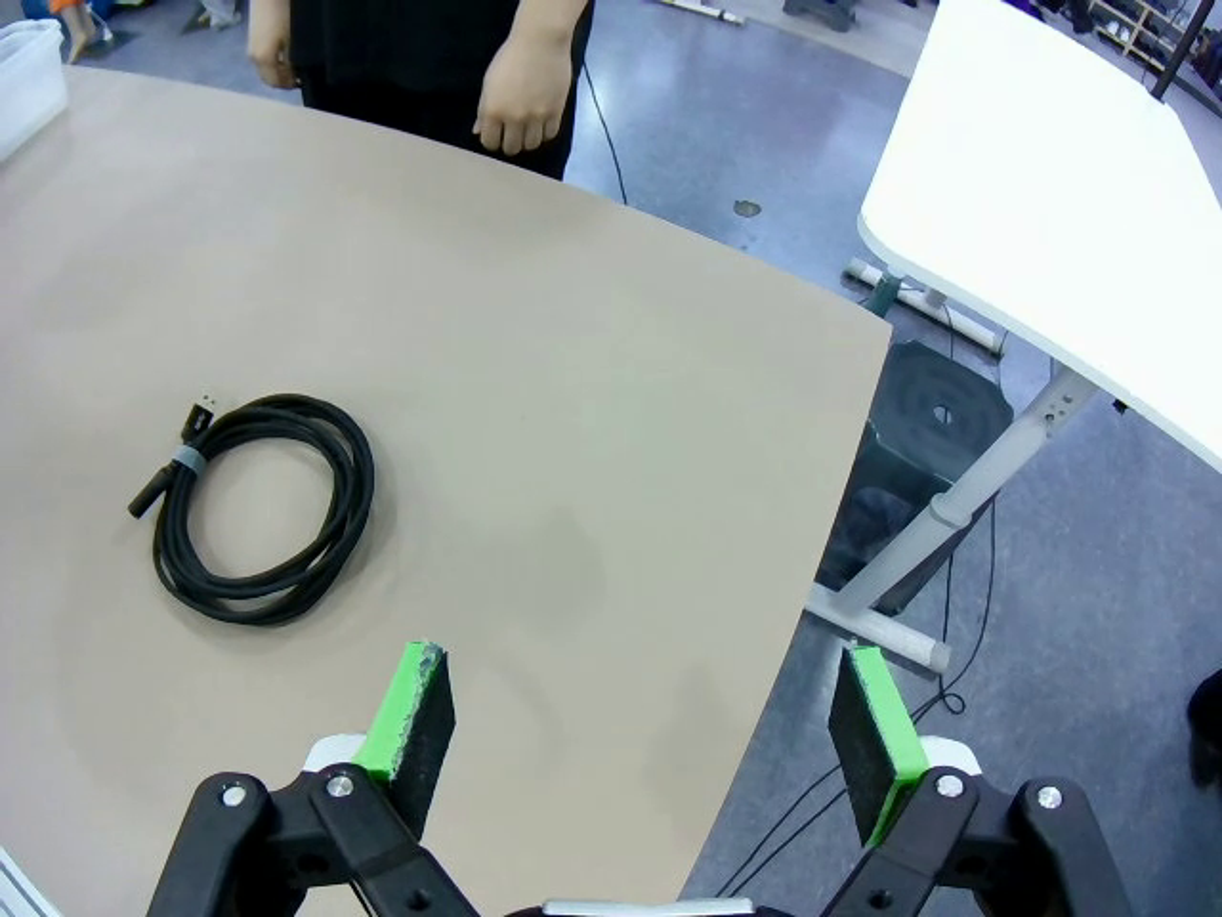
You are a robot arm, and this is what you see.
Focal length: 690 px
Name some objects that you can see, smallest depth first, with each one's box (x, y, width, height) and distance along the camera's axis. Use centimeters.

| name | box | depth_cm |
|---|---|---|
| coiled black cable | [128, 394, 246, 233] | 32.6 |
| white table | [0, 71, 890, 846] | 39.4 |
| white table | [808, 0, 414, 671] | 63.8 |
| dark plastic stool | [815, 342, 199, 271] | 104.8 |

